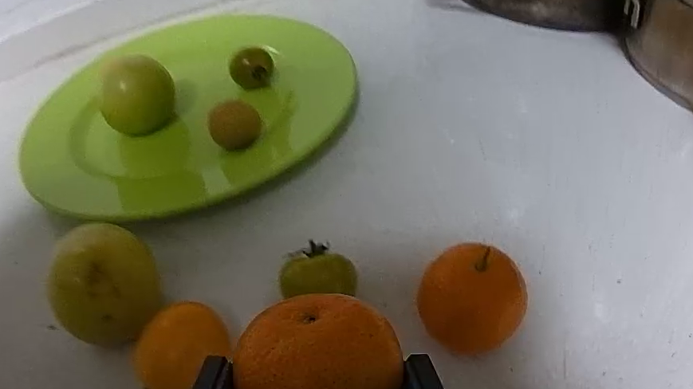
Suppose the robot picks up the brown kiwi-like fruit @ (231, 123), then the large pale green fruit @ (103, 275). Which way does its hand move between the picks, left or right?
A: right
B: left
B
Moving rightward in the image from the large pale green fruit @ (103, 275), is the gripper heading toward or away from the brown kiwi-like fruit @ (231, 123)?
A: away from
B: toward
B
Scanning the photo bottom row first and moving up, which gets encountered later, the large pale green fruit @ (103, 275) or the brown kiwi-like fruit @ (231, 123)?
A: the large pale green fruit
B: the brown kiwi-like fruit
B
